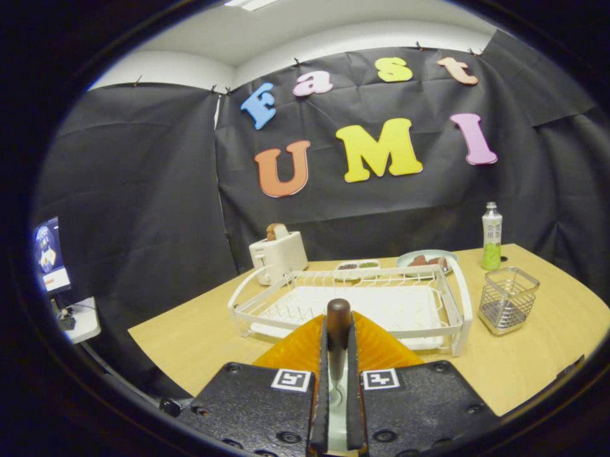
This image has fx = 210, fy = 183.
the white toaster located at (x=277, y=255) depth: 60 cm
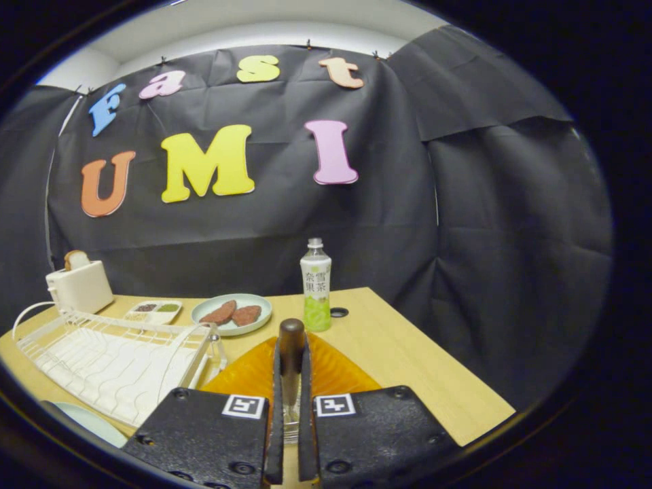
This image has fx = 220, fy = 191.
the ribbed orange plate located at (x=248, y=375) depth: 8 cm
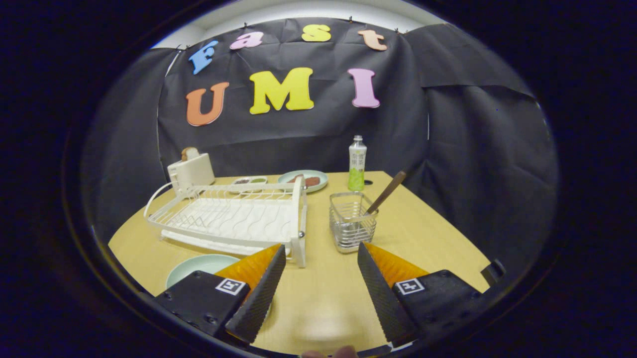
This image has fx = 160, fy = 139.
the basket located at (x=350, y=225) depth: 25 cm
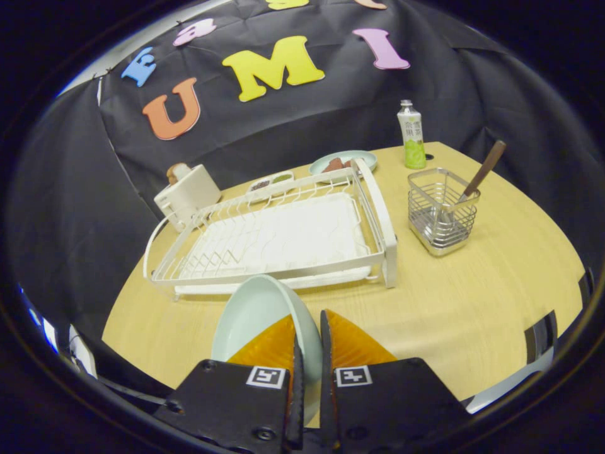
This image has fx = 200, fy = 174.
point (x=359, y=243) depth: 30 cm
